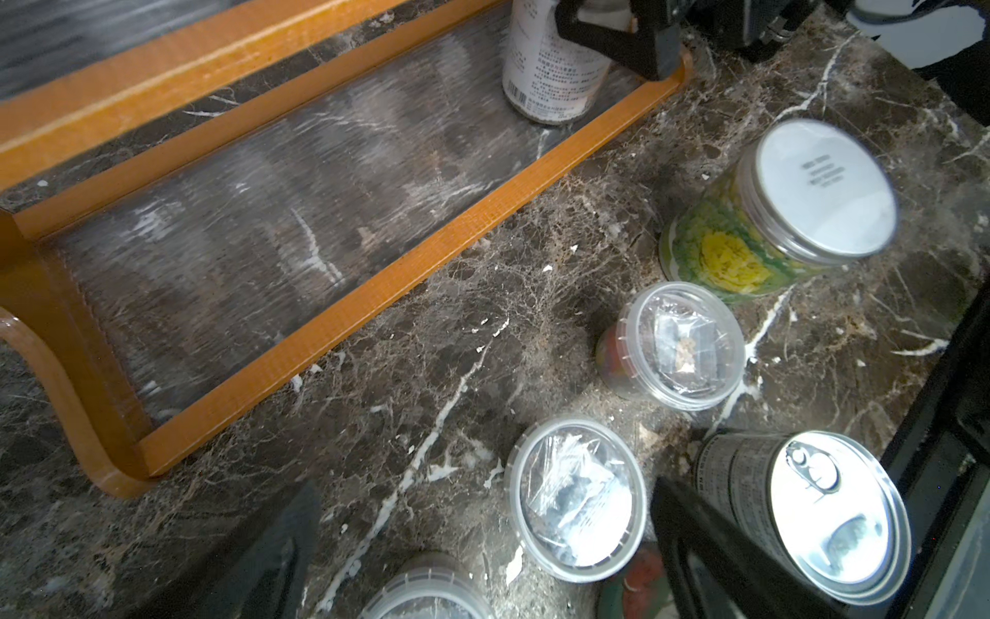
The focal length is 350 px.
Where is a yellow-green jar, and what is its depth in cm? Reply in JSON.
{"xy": [795, 213], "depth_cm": 18.7}
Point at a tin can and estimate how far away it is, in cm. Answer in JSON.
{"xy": [809, 495], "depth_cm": 18.2}
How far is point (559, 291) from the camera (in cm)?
26.7
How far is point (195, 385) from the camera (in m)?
0.22
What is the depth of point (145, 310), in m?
0.23
